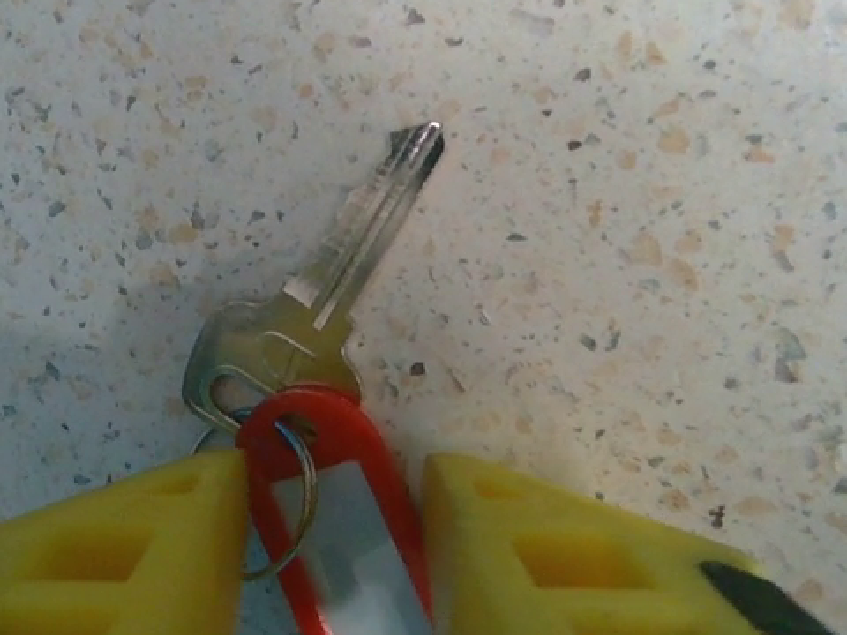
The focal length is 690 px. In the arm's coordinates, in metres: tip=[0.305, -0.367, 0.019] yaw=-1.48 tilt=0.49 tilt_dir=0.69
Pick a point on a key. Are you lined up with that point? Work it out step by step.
Key: at (336, 265)
Going straight down, the gripper lands at: (336, 486)
Gap right in the picture ≈ -0.001 m
Gap up in the picture ≈ 0.030 m
Picture right, in the arm's axes = (cos(yaw), sin(yaw)) = (cos(-1.48), sin(-1.48)) = (0.091, -0.996)
Picture up, in the arm's axes = (-sin(yaw), cos(yaw)) = (0.996, 0.091)
Move = gap right * picture right + gap up * picture up = -0.001 * (0.091, -0.996) + 0.030 * (0.996, 0.091) = (0.030, 0.004) m
Target = tip + move = (0.305, -0.367) + (0.030, 0.004) = (0.335, -0.363) m
Distance to move = sqrt(0.030^2 + 0.004^2) = 0.030 m
Lined up (within 0.02 m)? 0.030 >= 0.02, so no
